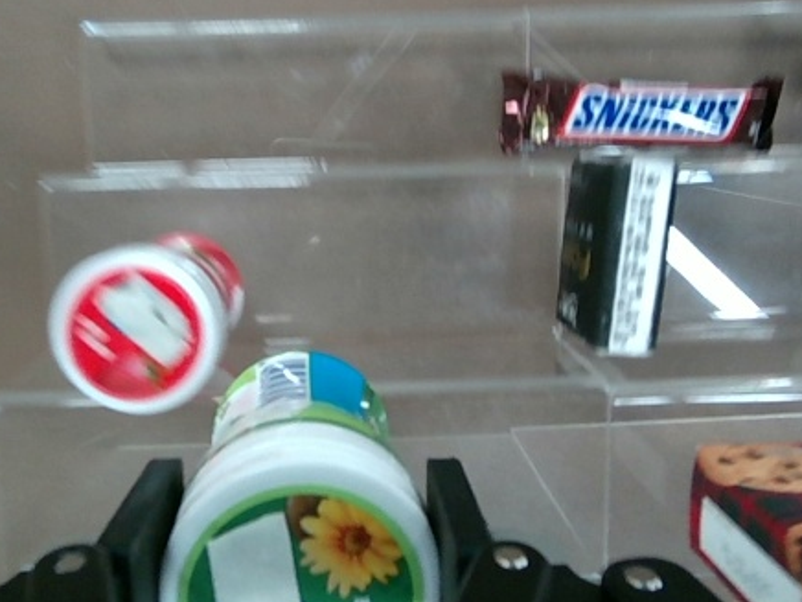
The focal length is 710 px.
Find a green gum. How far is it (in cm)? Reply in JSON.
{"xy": [297, 556], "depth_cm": 13.0}
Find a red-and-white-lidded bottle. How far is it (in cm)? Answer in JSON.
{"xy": [144, 324], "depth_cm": 23.3}
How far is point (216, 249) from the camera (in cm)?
30.1
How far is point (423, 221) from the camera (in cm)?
37.6
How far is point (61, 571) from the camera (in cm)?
10.2
